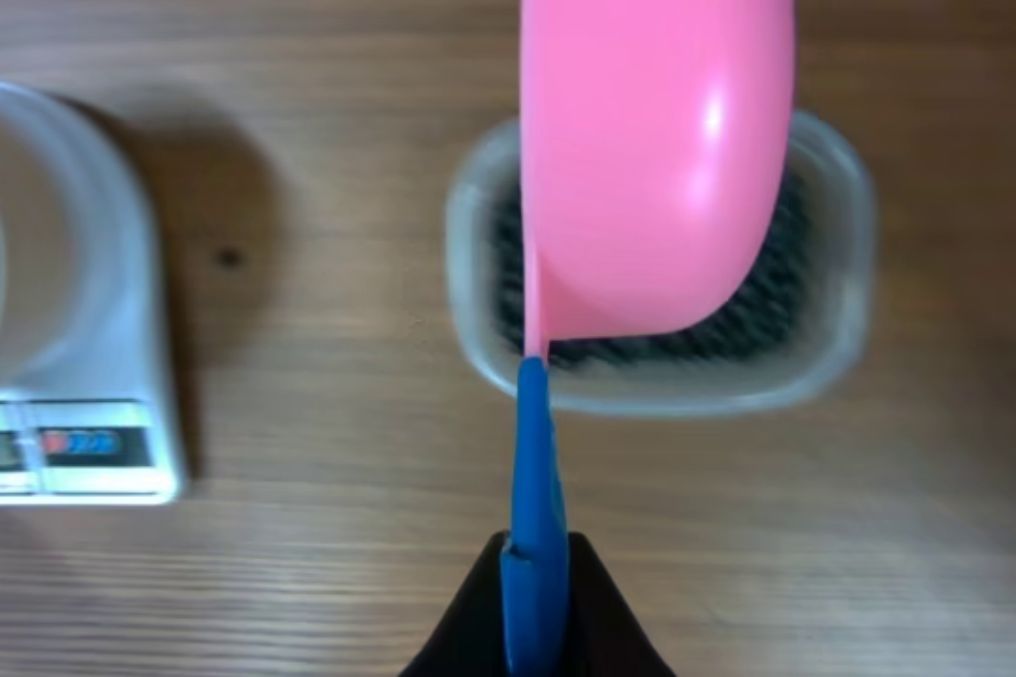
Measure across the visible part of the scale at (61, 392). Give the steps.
True size ≈ 21.0 cm
Edge pixels: (64, 106), (64, 503)
Size in the image = 503 - 106 = 397 px
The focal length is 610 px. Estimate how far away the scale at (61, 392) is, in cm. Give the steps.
Distance from the camera = focal length * true size / size in the image = 610 * 21.0 / 397 = 32.3 cm
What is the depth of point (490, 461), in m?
0.33
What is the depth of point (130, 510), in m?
0.35
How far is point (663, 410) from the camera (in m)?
0.24
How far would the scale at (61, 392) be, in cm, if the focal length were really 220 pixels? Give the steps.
Distance from the camera = focal length * true size / size in the image = 220 * 21.0 / 397 = 11.6 cm
